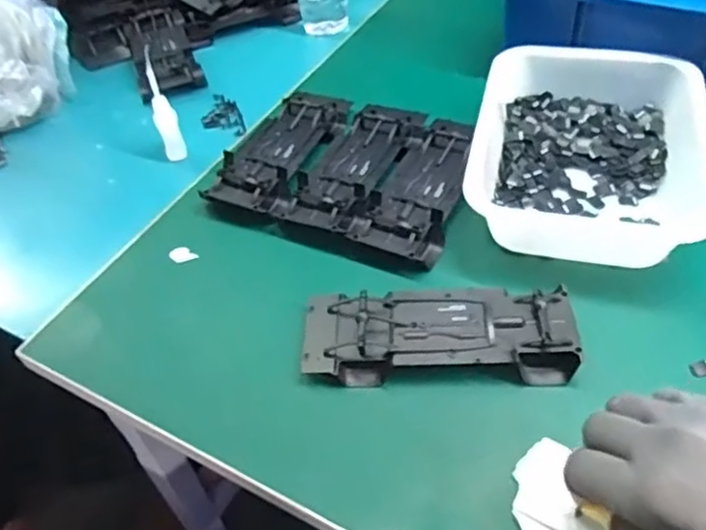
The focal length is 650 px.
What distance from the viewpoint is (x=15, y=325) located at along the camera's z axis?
21.04 inches

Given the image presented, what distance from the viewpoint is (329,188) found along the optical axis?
0.576m

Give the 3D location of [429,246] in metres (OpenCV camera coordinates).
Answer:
(0.065, -0.016, 0.542)

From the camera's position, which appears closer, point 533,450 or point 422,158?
point 533,450

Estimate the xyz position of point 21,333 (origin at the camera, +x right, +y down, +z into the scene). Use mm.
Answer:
(-272, 56, 530)

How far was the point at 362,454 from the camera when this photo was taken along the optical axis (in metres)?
0.429

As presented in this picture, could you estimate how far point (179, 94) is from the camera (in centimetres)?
74.1

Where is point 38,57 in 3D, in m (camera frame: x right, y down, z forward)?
(-0.352, -0.232, 0.721)

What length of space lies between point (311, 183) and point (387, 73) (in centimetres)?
24.3

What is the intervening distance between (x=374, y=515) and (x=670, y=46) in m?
0.494

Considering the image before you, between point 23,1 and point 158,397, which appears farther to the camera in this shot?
point 23,1

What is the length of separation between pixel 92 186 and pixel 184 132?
11.2 centimetres

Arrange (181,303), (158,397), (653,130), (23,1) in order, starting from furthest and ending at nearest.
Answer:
(23,1) > (653,130) > (181,303) > (158,397)

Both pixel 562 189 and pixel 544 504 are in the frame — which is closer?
pixel 544 504

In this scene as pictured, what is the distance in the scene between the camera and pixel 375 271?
1.757 ft

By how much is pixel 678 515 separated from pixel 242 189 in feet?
1.390

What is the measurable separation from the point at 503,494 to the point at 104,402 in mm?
288

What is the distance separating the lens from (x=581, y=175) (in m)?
0.590

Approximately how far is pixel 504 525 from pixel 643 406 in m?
0.111

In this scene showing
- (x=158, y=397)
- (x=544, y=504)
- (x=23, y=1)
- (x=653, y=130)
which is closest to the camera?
(x=544, y=504)

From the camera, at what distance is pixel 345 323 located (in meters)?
0.484

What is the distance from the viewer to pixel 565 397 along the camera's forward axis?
0.441 m

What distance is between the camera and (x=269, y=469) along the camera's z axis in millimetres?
425
